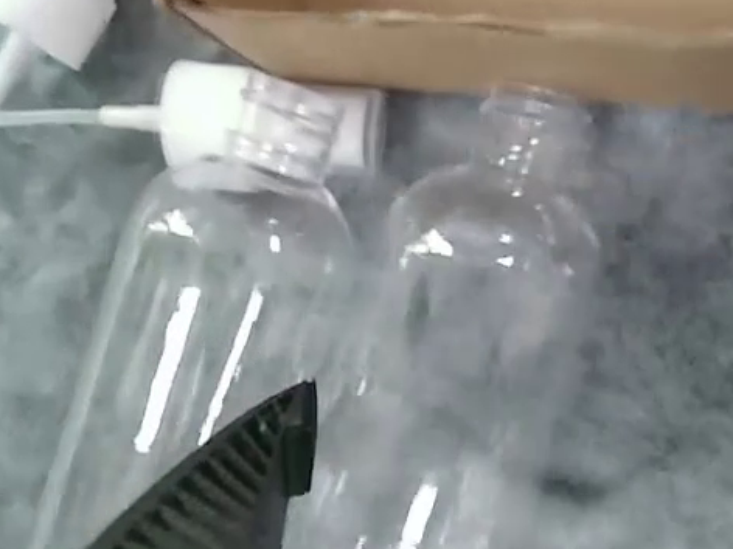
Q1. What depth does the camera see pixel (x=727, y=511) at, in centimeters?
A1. 13.6 cm

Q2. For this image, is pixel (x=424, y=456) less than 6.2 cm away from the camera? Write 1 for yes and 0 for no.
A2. 0

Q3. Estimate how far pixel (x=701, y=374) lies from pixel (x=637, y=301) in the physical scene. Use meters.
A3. 0.019 m

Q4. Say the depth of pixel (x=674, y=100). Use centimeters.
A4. 13.2 cm

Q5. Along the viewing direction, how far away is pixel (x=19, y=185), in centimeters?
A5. 16.4 cm

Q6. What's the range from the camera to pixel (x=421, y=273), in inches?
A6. 5.8 in

